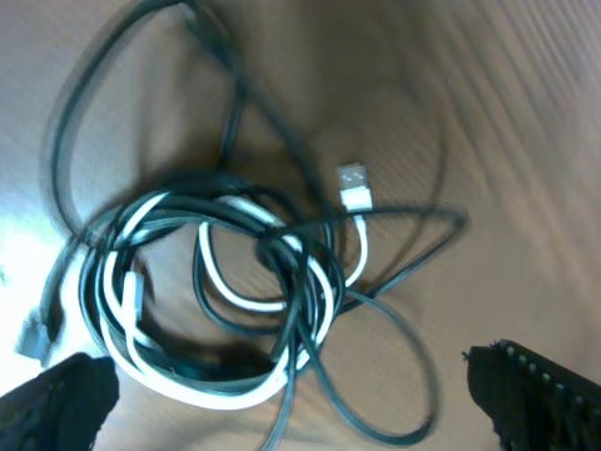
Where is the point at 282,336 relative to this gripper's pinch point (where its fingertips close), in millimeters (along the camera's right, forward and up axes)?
(-6, 116, -23)

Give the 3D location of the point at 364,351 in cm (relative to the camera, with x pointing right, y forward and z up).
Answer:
(3.8, 24.4, -7.5)

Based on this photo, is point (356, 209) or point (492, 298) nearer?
point (356, 209)

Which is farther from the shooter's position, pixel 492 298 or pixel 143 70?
pixel 492 298

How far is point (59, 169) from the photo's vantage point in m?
0.17

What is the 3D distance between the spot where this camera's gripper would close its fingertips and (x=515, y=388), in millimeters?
47

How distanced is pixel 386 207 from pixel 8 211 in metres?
0.18

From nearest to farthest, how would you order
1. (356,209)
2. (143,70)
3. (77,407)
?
(77,407), (143,70), (356,209)

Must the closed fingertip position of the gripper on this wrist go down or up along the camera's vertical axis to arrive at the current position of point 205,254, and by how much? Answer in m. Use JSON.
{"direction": "up", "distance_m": 0.020}

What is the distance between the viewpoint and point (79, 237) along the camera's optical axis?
7.04 inches

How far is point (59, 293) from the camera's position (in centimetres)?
18.1

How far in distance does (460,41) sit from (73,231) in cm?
21.5

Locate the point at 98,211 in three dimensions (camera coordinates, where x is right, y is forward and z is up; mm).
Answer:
(-91, 179, 6)

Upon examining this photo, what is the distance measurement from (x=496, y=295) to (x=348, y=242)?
11.7 centimetres

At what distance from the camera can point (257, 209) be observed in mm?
191

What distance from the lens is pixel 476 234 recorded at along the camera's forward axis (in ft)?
0.82

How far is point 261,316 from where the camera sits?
216 millimetres

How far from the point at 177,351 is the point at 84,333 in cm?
4.5

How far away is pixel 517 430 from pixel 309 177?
0.491 feet

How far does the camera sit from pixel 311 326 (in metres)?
0.21

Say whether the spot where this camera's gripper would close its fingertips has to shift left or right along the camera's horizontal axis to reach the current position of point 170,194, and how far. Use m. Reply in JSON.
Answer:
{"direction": "left", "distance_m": 0.054}

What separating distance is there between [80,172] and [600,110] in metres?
0.30

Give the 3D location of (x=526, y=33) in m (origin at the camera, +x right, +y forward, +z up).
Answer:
(0.127, 0.230, 0.108)

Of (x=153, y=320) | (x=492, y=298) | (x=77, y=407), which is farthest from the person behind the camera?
(x=492, y=298)

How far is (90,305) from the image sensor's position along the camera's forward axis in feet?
0.60

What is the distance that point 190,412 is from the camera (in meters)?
0.22

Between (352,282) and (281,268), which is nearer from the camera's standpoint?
(281,268)
